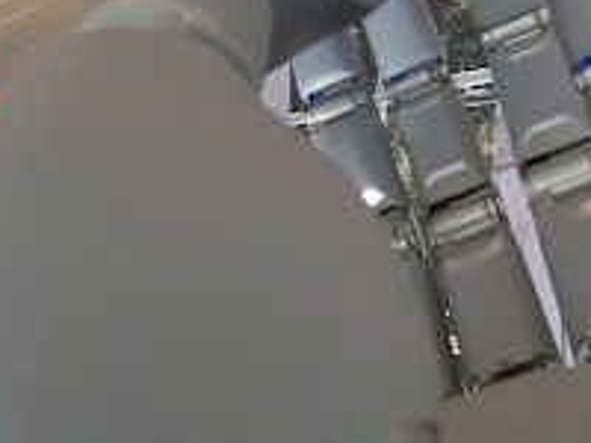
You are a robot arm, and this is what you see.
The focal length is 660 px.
Question: Depth estimate for the surface at (196, 16), please.
a. 8.9 centimetres
b. 3.6 centimetres
c. 5.6 centimetres
d. 14.1 centimetres
Answer: a.

Question: Please tell me the depth of the surface at (388, 87) as seen from the camera.
a. 14.8 centimetres
b. 7.4 centimetres
Answer: a.

Question: Can you tell how far the surface at (497, 249) is from the camera?
a. 12.2 centimetres
b. 8.6 centimetres
Answer: a.

Question: Please tell me the depth of the surface at (1, 33) as seen from the camera.
a. 385.4 centimetres
b. 73.0 centimetres
c. 221.3 centimetres
d. 127.1 centimetres
Answer: b.

Question: Where along the depth axis is the surface at (521, 290), counting from the camera?
a. 23.4 centimetres
b. 11.8 centimetres
c. 5.9 centimetres
d. 46.5 centimetres
Answer: b.

Question: Estimate how far from the lens the surface at (347, 1) is.
a. 99.9 centimetres
b. 50.5 centimetres
c. 12.9 centimetres
d. 25.5 centimetres
Answer: c.

Question: Roughly how far is the surface at (521, 290) from the surface at (497, 249) in the actual scene?
Answer: 0.9 centimetres

